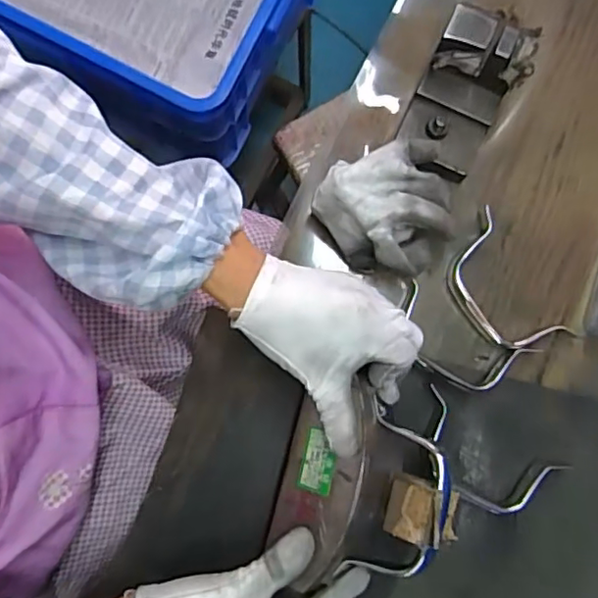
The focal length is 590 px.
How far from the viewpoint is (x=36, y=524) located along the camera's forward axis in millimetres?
383

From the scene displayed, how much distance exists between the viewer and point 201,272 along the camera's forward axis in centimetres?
34.5

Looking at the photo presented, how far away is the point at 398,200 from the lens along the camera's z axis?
400mm

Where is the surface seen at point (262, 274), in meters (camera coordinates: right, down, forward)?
(-0.023, -0.015, 0.362)

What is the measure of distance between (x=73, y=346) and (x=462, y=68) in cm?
34.0

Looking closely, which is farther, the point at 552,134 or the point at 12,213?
the point at 552,134

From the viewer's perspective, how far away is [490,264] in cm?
46.2

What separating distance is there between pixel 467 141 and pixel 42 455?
1.249 feet

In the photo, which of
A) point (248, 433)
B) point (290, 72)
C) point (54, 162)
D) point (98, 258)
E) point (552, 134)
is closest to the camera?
point (54, 162)

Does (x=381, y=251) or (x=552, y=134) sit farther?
(x=552, y=134)

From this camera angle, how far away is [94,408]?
1.330 feet

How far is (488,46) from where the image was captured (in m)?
0.409

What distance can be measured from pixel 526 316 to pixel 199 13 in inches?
20.62

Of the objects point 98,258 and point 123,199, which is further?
point 98,258

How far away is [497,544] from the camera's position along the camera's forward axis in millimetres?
445

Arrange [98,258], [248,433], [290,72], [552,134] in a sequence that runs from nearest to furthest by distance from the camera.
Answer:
[98,258] < [248,433] < [552,134] < [290,72]

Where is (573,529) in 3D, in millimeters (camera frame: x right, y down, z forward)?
(207, 175, 445)

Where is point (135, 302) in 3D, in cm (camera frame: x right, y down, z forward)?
(-9.6, 0.2, 34.5)

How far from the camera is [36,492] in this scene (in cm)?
39.1

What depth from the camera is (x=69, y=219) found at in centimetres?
34.6

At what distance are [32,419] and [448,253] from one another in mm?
322

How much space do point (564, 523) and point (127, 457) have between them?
0.349 metres

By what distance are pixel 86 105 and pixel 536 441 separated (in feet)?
1.298
